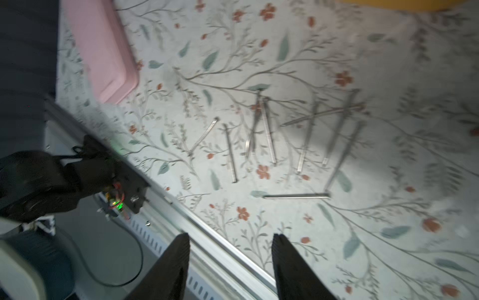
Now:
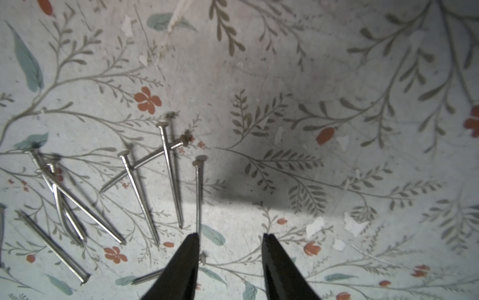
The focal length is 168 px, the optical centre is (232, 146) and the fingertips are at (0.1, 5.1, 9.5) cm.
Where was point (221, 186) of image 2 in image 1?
[368, 146]
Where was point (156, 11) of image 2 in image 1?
[375, 32]
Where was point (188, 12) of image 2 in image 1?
[397, 35]
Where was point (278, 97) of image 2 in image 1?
[444, 94]
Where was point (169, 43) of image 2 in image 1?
[374, 50]
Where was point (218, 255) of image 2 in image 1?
[340, 199]
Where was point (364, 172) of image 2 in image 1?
out of view
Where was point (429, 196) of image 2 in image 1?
out of view
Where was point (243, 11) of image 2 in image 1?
[437, 39]
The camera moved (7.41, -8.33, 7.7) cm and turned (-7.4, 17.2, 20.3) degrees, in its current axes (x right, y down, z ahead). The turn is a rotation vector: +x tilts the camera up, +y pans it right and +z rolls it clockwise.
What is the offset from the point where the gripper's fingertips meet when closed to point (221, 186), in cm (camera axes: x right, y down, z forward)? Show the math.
Same point in image 1: (368, 146)
Lens distortion: small
With the camera's turn undone = (368, 146) rotated by (7.4, -17.2, -20.3) degrees = (292, 94)
Shift in y = 94 - 186 = -92 px
Pixels from centre = 94 - 146 = -52 px
Depth = (focal length · move down - pixels from centre · move ahead) / shift = (168 · (-8.33) - (-52) · 7.7) / (-92) = (-1399.44 - (-400.4)) / (-92) = -999.04 / (-92) = 10.9 cm
Right of the camera ≈ -0.8 cm
Down from the camera ≈ 2.4 cm
From the fingertips = (right, down, depth) - fingertips = (-0.8, 2.4, 10.9) - (0.1, 5.1, 9.5) = (-0.9, -2.7, 1.4) cm
Between the fingers? no
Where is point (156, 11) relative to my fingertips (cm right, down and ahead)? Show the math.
Same point in image 1: (375, 32)
Lens distortion: small
With the camera's turn undone = (375, 32) rotated by (7.4, -17.2, -20.3) degrees = (269, -15)
Shift in x = 269 - 156 = 113 px
Pixels from centre = 269 - 232 = 37 px
Depth = (focal length · move right - pixels from centre · move ahead) / shift = (168 · 7.41 - 37 · 7.7) / 113 = (1244.88 - 284.9) / 113 = 959.98 / 113 = 8.5 cm
Right of the camera ≈ -3.9 cm
Down from the camera ≈ -6.3 cm
From the fingertips = (right, down, depth) - fingertips = (-3.9, -6.3, 8.5) - (0.1, 5.1, 9.5) = (-4.0, -11.4, -1.0) cm
Between the fingers? no
